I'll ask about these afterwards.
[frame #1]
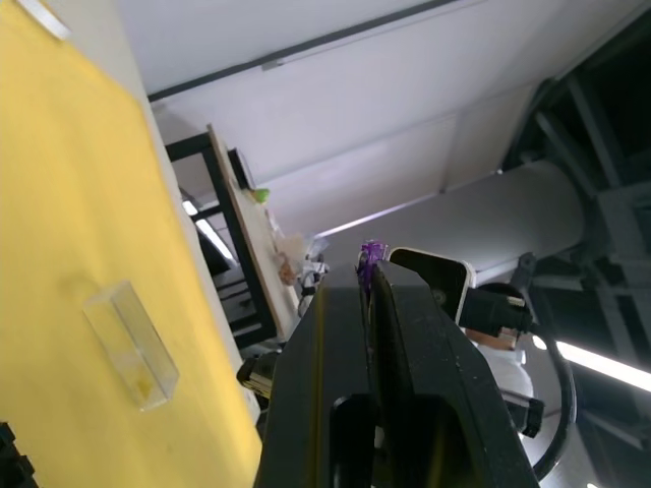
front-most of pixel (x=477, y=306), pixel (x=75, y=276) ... pixel (x=477, y=306)
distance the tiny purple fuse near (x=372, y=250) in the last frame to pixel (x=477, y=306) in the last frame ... 11.1 cm
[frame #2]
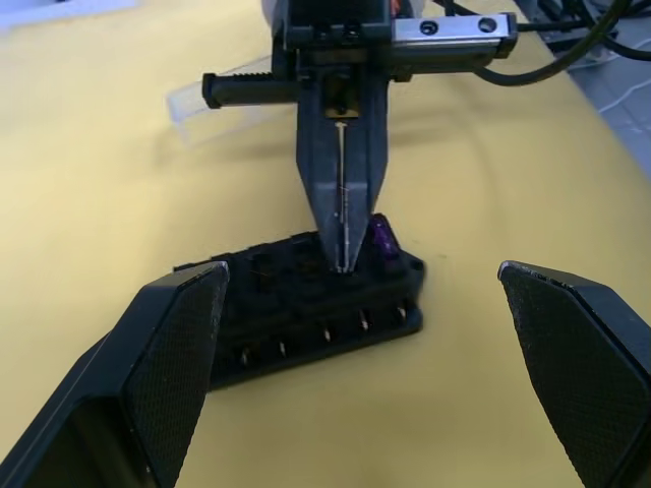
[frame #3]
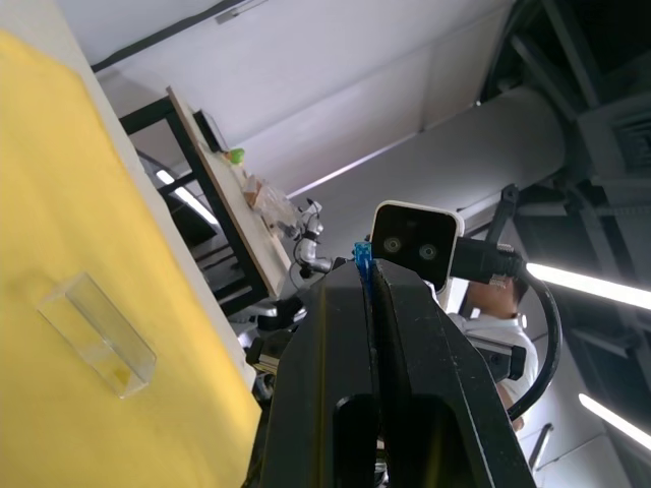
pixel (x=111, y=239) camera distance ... 39.9 cm
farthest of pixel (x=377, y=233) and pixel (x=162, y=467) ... pixel (x=162, y=467)
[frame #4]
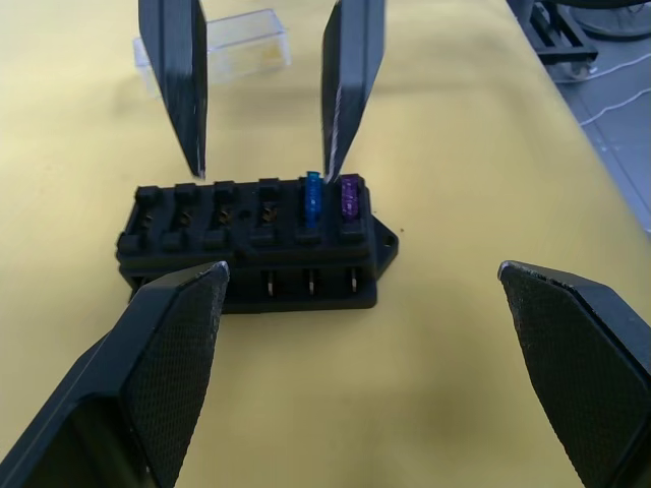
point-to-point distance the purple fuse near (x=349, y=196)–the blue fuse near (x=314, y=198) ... 1.2 cm
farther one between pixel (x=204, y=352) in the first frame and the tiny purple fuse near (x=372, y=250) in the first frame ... pixel (x=204, y=352) in the first frame
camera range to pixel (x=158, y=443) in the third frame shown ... 30.2 cm
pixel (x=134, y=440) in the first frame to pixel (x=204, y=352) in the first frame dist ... 21.4 cm
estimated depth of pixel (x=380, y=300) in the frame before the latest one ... 7.8 cm
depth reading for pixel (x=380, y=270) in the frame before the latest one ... 8.8 cm
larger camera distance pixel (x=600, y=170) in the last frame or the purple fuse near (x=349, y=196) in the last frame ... pixel (x=600, y=170) in the last frame
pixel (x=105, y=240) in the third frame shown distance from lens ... 38.5 cm
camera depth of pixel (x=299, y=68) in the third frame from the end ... 14.8 cm
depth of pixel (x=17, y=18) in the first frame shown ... 32.2 cm
